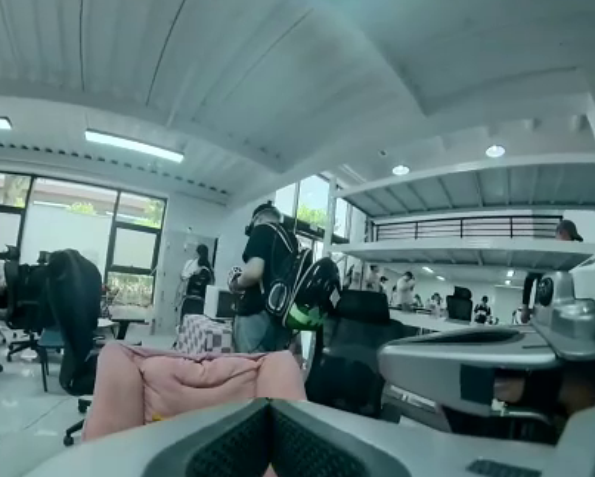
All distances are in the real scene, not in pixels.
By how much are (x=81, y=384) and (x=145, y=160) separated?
3.57 meters

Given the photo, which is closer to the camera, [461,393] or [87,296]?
[461,393]

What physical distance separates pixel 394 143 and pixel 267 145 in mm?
1599

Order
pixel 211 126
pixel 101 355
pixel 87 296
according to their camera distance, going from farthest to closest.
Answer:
pixel 211 126
pixel 87 296
pixel 101 355

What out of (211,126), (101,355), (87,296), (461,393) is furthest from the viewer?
(211,126)

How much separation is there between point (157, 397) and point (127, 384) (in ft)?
0.32

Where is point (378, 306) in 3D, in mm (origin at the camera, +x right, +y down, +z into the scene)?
(448, 353, 1153)

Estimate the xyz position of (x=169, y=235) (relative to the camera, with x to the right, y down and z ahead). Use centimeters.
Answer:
(-224.4, -12.8, 360.5)

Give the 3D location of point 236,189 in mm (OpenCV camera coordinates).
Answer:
(-1186, -1002, 4441)

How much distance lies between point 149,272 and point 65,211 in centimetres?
188.3

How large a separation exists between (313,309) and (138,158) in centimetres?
381.6

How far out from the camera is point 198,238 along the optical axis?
3.91 metres

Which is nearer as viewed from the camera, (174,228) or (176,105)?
(176,105)

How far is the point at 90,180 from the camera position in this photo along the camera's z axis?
2970mm

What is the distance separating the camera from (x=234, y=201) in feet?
14.73

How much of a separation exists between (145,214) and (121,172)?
0.90 m

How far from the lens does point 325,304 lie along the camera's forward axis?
1.20 meters

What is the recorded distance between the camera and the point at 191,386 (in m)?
0.54

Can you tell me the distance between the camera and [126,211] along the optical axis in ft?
11.46

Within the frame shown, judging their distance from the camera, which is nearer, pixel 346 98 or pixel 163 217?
pixel 346 98

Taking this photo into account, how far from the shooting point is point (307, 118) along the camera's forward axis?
2.41 metres

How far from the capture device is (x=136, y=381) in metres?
0.47

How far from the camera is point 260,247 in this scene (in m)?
1.28
